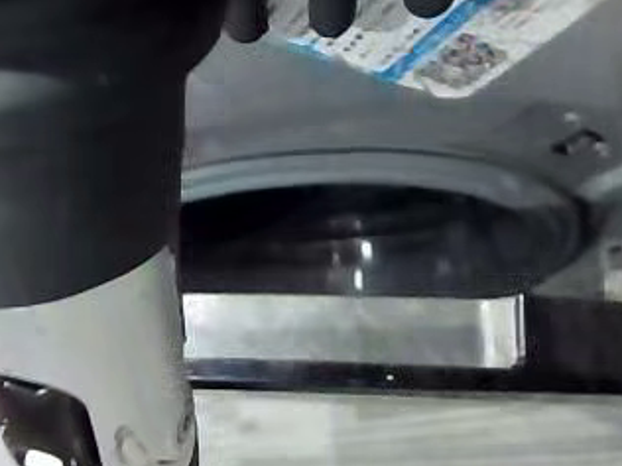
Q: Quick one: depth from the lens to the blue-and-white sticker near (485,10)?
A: 199 mm
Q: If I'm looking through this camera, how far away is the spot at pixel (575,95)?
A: 220 mm
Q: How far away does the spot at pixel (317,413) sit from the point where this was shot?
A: 1113 mm
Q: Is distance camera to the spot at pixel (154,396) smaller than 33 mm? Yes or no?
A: no
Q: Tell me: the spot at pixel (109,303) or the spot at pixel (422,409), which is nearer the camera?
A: the spot at pixel (109,303)
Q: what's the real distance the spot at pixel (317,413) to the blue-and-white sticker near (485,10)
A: 998 mm
